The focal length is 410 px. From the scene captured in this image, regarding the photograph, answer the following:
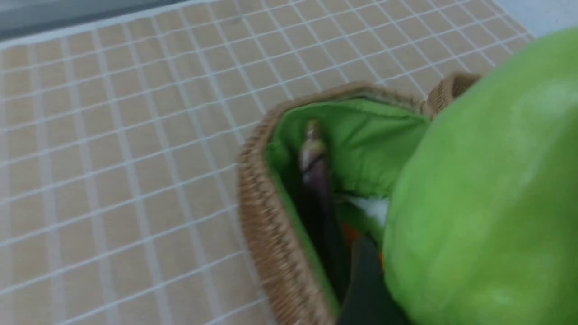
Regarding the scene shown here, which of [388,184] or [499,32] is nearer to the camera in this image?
[388,184]

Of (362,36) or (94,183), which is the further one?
(362,36)

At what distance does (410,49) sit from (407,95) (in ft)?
0.734

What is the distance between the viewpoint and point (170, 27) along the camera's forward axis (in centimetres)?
57.2

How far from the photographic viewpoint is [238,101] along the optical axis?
49.7 cm

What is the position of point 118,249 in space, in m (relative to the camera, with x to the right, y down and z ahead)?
(-0.163, 0.073, 0.376)

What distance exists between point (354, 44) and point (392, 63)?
0.201 ft

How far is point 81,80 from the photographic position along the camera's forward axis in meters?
0.500

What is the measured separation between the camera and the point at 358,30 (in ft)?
1.956

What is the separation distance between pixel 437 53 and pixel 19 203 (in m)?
0.537

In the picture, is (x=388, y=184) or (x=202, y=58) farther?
(x=202, y=58)

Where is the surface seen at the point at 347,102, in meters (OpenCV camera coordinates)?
(0.042, -0.057, 0.345)

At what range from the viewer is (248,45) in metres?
0.561

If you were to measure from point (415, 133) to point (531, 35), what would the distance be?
409mm

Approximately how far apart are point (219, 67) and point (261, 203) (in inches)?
11.14

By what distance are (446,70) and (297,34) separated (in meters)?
0.211

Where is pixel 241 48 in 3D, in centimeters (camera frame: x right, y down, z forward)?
(-7.6, -16.4, 55.5)

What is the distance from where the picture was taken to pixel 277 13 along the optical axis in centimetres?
60.6

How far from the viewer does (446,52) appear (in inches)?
22.89

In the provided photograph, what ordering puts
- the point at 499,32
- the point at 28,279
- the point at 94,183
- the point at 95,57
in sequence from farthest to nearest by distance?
the point at 499,32
the point at 95,57
the point at 94,183
the point at 28,279

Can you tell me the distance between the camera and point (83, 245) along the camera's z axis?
37.6cm

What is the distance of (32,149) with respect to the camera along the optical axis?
436 millimetres

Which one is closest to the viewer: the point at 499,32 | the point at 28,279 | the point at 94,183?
the point at 28,279
